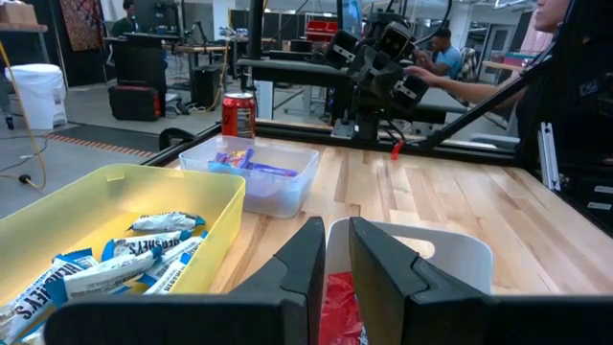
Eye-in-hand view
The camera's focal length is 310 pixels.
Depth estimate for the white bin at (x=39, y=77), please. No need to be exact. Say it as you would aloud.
Ten feet.
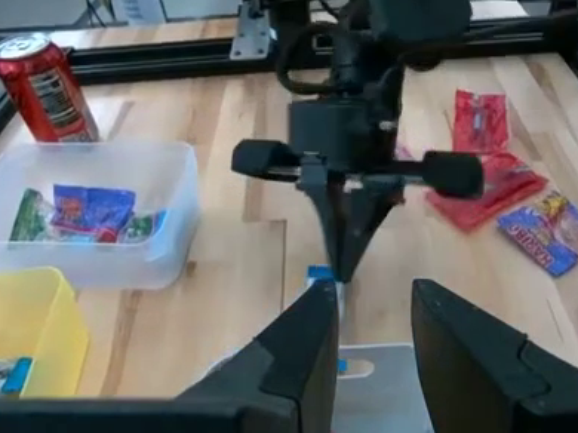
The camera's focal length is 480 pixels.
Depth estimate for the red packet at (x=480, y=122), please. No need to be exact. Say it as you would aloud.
Two feet.
